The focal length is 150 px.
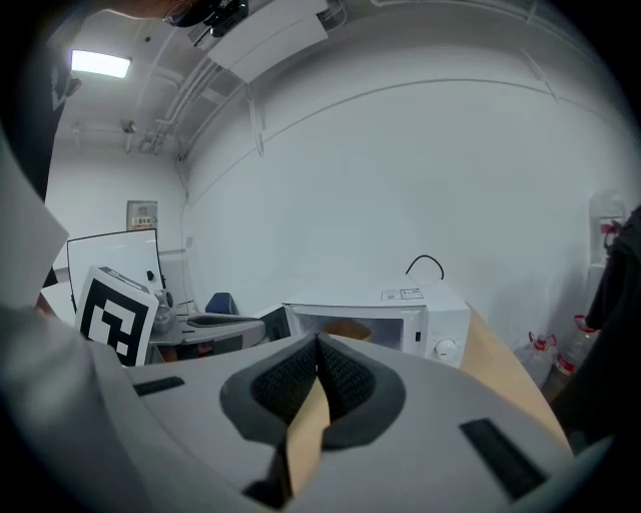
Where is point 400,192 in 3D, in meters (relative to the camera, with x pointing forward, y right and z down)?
(0.686, 0.404, -0.329)

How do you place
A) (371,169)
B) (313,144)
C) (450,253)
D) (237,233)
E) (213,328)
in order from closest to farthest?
(213,328) → (450,253) → (371,169) → (313,144) → (237,233)

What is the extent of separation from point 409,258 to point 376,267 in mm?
178

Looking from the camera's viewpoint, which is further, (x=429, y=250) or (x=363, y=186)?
(x=363, y=186)

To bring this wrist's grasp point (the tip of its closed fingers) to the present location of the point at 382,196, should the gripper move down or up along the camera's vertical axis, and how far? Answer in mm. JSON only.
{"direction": "up", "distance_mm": 369}

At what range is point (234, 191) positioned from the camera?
3.915ft

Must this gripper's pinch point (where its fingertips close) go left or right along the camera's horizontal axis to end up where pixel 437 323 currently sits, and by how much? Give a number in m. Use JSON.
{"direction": "right", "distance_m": 0.206}

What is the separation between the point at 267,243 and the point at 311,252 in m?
0.375

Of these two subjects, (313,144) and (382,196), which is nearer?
(382,196)

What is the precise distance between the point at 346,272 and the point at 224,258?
1.206m

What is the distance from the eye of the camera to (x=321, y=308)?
342mm

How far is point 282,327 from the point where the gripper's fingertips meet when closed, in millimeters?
303

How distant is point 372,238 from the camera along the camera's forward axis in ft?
2.547

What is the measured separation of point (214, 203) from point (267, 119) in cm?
97.5

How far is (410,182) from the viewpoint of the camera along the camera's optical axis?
65.6cm

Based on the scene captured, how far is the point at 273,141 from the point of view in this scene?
0.967m

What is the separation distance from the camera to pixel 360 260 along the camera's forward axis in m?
0.817

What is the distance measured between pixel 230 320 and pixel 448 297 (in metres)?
0.394

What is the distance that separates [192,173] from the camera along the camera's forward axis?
1.591 metres

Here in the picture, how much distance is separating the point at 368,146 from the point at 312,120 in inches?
18.06

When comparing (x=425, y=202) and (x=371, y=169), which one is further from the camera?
(x=371, y=169)

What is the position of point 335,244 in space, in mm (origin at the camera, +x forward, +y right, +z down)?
(867, 82, -72)

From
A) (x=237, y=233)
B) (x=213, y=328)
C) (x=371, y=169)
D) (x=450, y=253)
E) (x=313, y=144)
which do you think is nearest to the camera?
(x=213, y=328)

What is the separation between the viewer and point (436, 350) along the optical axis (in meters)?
0.205

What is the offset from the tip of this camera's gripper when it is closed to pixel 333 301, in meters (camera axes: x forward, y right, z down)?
(0.246, 0.036, 0.052)

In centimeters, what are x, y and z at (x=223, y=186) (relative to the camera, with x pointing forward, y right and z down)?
(126.3, -95.5, -69.6)

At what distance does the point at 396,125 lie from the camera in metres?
0.630
